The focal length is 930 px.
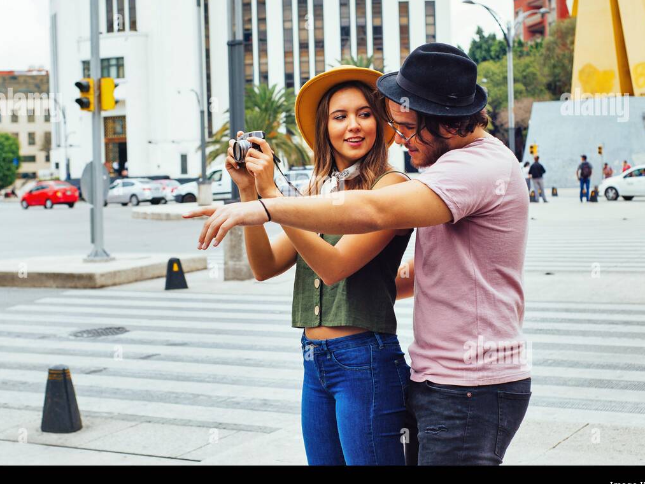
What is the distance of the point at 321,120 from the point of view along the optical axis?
294 cm

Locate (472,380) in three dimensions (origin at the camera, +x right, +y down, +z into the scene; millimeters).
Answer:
(397, 367, 2485)

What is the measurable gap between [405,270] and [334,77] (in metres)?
0.65

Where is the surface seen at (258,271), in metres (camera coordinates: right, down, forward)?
(-0.21, 0.09, 2.98)

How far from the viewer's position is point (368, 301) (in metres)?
2.76

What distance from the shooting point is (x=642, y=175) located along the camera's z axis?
36.6 meters

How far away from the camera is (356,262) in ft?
8.56

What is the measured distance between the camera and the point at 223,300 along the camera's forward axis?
41.0 feet

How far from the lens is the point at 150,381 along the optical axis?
774 cm

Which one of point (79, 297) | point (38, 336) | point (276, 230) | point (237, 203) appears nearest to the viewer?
point (237, 203)

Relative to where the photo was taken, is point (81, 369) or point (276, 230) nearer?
point (81, 369)

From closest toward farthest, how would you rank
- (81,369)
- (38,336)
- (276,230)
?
(81,369), (38,336), (276,230)

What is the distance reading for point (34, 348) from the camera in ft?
30.9

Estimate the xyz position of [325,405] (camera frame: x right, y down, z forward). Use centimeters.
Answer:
(1, 50, 285)

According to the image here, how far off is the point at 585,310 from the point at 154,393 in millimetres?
5544

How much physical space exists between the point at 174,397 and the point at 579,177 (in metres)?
32.3

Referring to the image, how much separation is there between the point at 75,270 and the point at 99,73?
370 centimetres

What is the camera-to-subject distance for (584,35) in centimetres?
4898

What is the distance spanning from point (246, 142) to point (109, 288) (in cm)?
1188

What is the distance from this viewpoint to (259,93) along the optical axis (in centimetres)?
5736

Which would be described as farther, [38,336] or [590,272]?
[590,272]

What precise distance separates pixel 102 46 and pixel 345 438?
7890 cm

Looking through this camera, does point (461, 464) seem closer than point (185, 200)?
Yes
